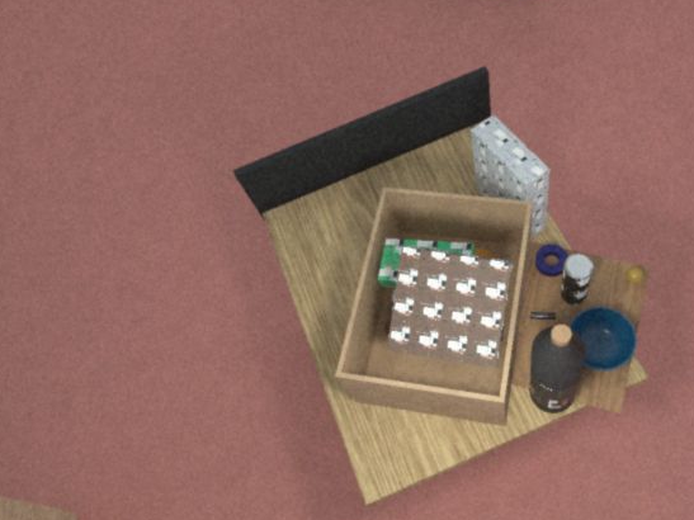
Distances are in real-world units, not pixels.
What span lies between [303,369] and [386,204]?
84.6 cm

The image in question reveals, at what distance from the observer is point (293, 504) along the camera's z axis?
189.2cm

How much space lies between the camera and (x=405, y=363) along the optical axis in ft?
4.484

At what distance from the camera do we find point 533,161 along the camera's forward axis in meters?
1.258

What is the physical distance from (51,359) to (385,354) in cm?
136.4

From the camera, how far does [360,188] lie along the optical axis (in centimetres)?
159.2

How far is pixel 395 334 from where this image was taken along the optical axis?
119.8 centimetres

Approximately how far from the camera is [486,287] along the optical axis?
3.781ft

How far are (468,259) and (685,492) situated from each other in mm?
1030

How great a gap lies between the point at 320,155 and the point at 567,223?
3.067ft

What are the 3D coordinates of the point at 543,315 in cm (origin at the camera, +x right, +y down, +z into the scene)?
(39.6, 11.1, 133.4)

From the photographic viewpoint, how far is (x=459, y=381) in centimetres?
132.4

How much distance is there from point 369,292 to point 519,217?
0.334 metres

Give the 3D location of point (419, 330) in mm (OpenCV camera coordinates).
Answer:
(128, 124, 1187)

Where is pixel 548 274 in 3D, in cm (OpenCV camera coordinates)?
(41.9, 3.0, 137.5)

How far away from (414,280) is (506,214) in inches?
11.03

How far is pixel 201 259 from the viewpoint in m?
2.334

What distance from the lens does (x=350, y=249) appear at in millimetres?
1523
